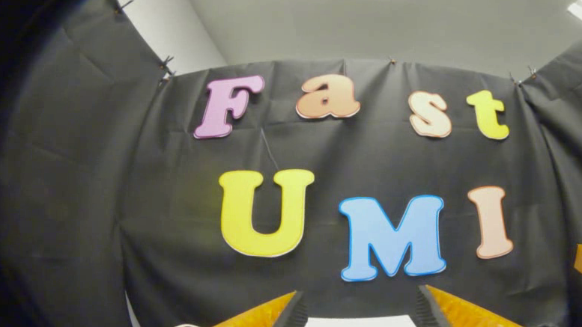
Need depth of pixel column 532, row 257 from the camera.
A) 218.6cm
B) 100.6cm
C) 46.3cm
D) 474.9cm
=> C
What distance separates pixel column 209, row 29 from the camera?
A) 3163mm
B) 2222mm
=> B
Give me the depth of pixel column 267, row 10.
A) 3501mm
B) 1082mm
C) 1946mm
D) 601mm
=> C
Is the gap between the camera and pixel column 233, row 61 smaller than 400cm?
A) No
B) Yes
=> B
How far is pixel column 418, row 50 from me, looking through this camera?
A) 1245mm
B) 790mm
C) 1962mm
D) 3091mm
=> C
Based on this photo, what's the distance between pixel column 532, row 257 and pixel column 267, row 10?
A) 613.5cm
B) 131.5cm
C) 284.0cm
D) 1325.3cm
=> C
